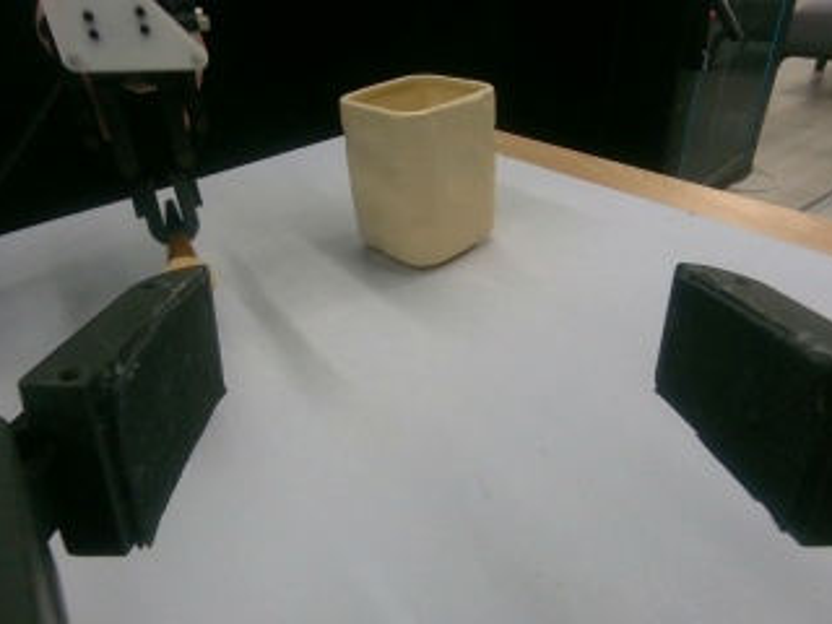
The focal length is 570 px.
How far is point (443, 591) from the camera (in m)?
0.205
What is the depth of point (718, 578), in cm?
19.9
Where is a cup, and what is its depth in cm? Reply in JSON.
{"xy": [417, 120], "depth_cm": 33.2}
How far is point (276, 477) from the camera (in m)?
0.258
